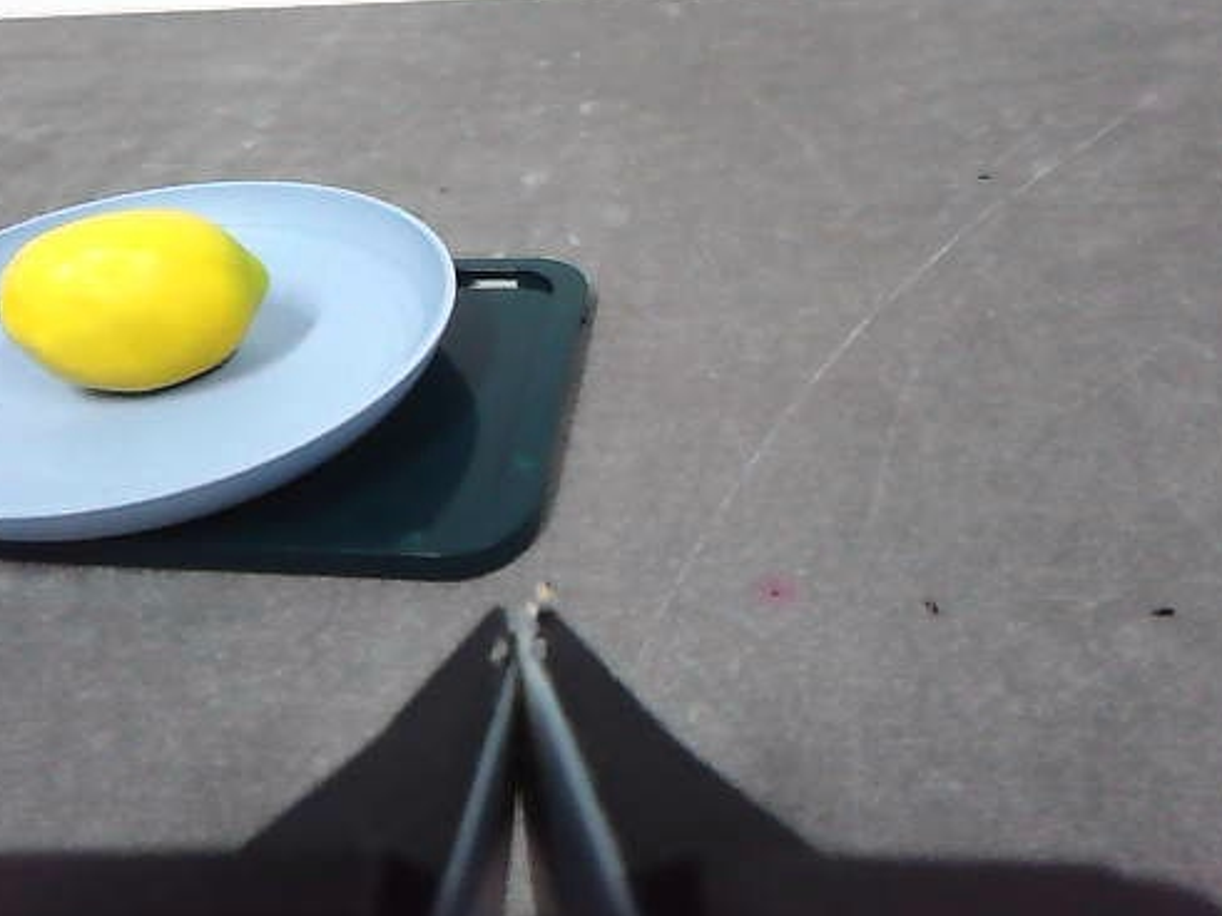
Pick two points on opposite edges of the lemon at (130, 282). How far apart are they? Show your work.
True size ≈ 5.5 cm
Edges: (130, 210), (130, 389)
Apparent size = 389 - 210 = 179 px
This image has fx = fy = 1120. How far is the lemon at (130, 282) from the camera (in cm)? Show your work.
Distance from the camera = focal length × true size / apparent size = 1120 × 5.5 / 179 = 34.4 cm
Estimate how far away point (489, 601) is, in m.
0.288
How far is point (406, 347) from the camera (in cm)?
35.6
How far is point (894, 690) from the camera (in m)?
0.253
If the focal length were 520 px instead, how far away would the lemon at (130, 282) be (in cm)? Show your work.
Distance from the camera = focal length × true size / apparent size = 520 × 5.5 / 179 = 16.0 cm
